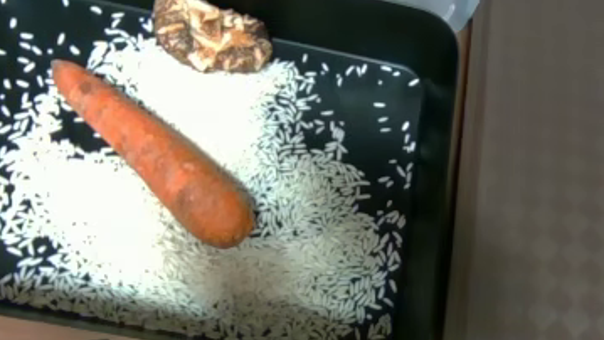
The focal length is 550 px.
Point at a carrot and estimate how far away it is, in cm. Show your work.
Pixel: (196, 189)
Opposite edges: (132, 167), (171, 127)
Apparent size = sqrt((171 - 132)**2 + (167 - 127)**2) = 56 px
Physical size ~ 2.5 cm
Depth = focal length * physical size / apparent size = 550 * 2.5 / 56 = 24.6 cm
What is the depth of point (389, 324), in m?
0.256
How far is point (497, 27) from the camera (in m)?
0.339
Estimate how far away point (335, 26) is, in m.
0.300
